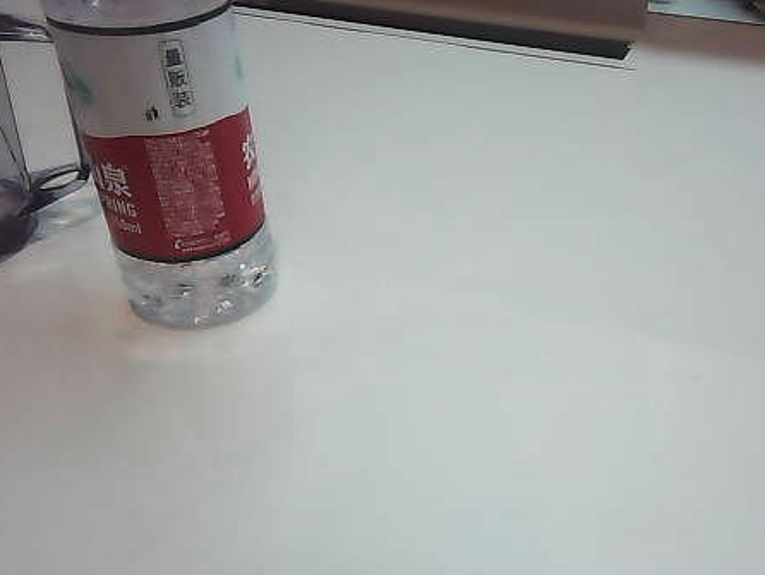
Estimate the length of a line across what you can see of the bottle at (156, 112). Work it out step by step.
True size ≈ 6.0 cm
Endpoints: (80, 130), (244, 92)
Size in the image = sqrt((244 - 80)^2 + (130 - 92)^2) = 168 px
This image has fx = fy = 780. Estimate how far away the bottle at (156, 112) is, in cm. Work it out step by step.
Distance = focal length * true size / size in the image = 780 * 6.0 / 168 = 27.9 cm
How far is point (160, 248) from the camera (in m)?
0.308
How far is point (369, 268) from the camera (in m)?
0.374
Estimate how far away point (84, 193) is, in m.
0.429
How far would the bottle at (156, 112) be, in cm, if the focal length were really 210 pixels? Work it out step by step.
Distance = focal length * true size / size in the image = 210 * 6.0 / 168 = 7.5 cm
